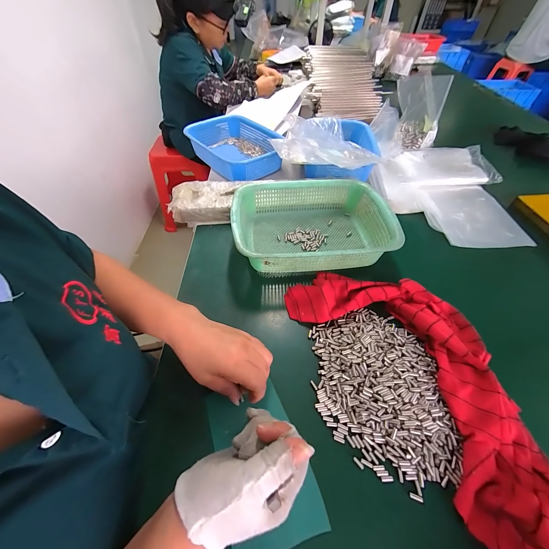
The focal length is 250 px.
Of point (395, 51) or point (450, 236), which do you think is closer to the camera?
point (450, 236)

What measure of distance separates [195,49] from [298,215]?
87.1 centimetres

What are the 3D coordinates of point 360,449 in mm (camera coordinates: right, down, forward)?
(103, 210, 295)

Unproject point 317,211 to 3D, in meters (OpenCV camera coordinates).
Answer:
(0.098, -0.144, 0.565)

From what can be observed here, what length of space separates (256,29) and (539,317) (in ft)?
6.634

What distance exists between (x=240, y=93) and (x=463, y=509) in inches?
49.57

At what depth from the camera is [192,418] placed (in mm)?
298

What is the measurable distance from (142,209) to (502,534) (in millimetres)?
1921

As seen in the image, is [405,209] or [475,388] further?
[405,209]

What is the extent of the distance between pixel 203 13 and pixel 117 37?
603 millimetres

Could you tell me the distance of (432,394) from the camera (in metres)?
0.318

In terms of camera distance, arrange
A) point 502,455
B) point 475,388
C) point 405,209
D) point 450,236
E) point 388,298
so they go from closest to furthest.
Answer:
point 502,455, point 475,388, point 388,298, point 450,236, point 405,209

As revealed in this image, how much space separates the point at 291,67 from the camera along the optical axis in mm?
1309

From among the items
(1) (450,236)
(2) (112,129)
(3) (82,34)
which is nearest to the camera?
(1) (450,236)

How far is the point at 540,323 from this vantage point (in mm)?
536

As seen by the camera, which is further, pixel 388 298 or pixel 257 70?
pixel 257 70

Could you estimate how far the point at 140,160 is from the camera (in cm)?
153.5

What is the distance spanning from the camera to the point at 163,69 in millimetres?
997

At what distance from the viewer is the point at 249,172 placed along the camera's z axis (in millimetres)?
646

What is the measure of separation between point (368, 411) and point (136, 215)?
5.903 feet

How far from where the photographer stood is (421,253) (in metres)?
0.621

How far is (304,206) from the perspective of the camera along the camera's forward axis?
0.562 m

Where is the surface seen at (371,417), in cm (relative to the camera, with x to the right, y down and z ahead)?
(12.1, 17.9, 30.8)
